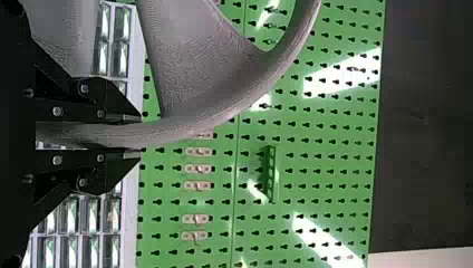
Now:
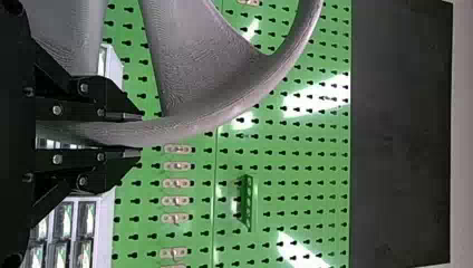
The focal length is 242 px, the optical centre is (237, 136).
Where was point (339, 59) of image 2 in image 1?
[371, 27]
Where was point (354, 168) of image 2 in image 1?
[380, 143]
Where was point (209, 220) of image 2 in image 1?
[230, 189]
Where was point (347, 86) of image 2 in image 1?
[378, 57]
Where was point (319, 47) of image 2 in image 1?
[349, 13]
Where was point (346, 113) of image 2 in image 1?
[375, 85]
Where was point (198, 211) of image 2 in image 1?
[219, 180]
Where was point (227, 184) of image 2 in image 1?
[249, 155]
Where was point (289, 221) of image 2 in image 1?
[310, 194]
